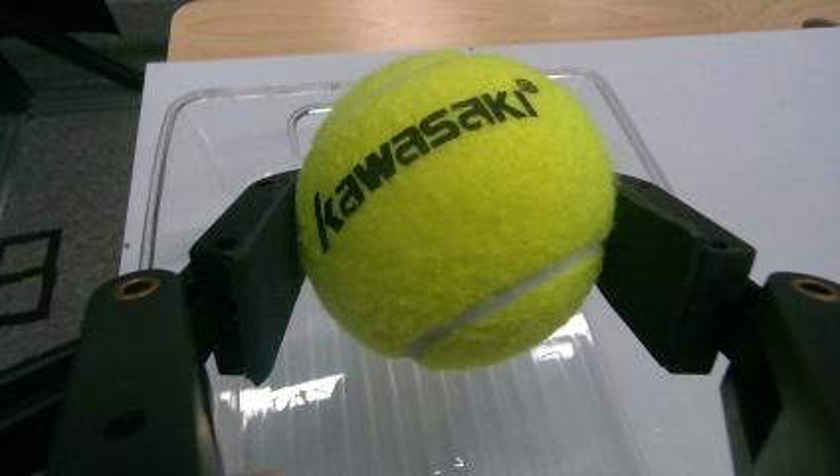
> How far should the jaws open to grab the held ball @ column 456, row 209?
5.3cm
